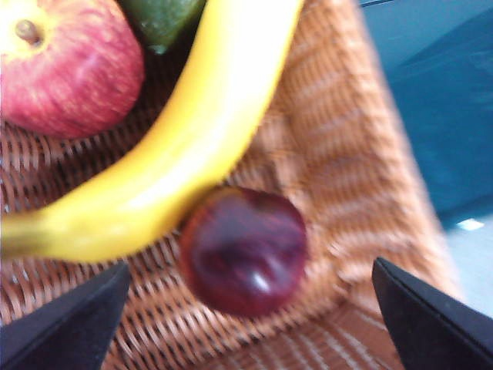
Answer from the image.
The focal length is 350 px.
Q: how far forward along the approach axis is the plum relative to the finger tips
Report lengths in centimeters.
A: It's 1.5 cm.
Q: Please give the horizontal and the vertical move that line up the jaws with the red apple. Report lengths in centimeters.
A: Just 6.9 cm left and 6.5 cm up.
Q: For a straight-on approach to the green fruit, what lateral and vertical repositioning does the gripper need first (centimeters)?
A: Just 4.4 cm left and 8.6 cm up.
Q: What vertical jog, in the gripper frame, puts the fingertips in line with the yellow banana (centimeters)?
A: Around 3.3 cm up, I think.
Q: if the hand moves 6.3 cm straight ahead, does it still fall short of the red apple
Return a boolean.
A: False
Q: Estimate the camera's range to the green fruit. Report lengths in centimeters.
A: About 16.1 cm.
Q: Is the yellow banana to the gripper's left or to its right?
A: I'd say left.
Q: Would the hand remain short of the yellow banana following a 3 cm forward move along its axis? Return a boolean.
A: True
